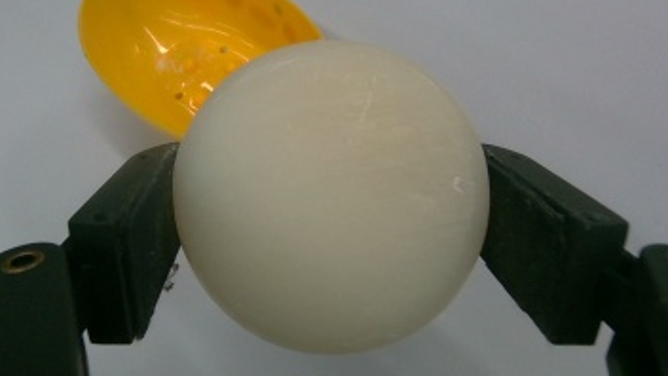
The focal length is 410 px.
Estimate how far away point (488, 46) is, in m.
0.212
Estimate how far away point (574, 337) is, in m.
0.069
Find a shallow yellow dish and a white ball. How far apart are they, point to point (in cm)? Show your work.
Shallow yellow dish: at (181, 16), depth ≈ 19.4 cm
White ball: at (333, 173), depth ≈ 7.8 cm
Difference in the image plane ≈ 9.0 cm
Depth difference = 19.4 - 7.8 = 11.6 cm
Distance = √(difference in the image plane² + depth difference²) = √(9.0² + 11.6²) = 14.7 cm
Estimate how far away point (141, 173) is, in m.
0.081
